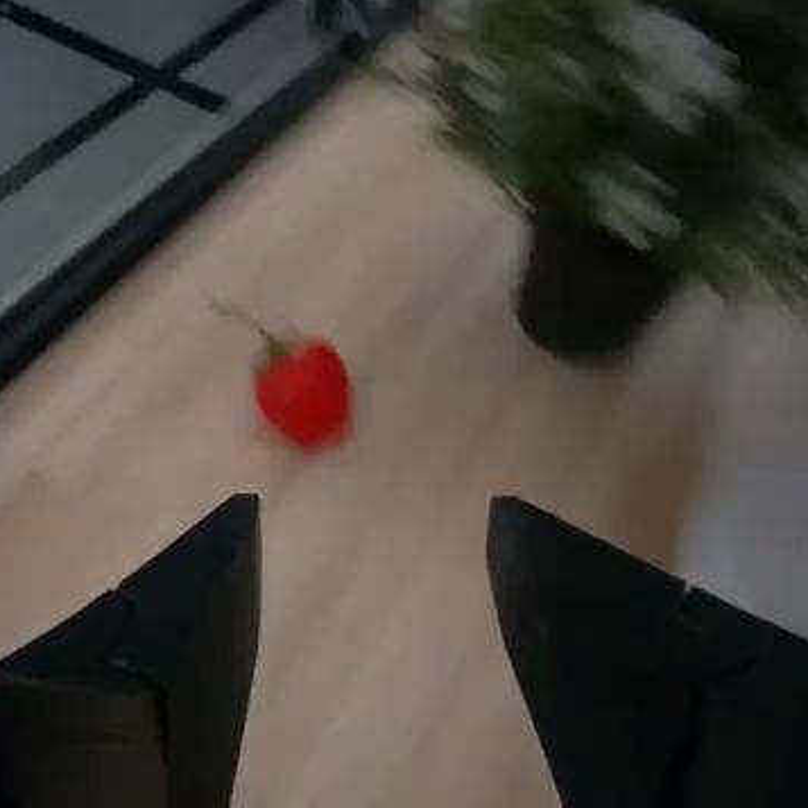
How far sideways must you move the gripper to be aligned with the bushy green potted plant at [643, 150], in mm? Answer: right by 89 millimetres
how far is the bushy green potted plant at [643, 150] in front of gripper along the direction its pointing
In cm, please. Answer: 13.2 centimetres
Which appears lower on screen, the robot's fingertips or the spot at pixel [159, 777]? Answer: the spot at pixel [159, 777]
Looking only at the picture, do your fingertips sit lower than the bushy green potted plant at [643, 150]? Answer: yes
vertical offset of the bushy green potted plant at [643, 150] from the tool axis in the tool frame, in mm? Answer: up by 53 millimetres
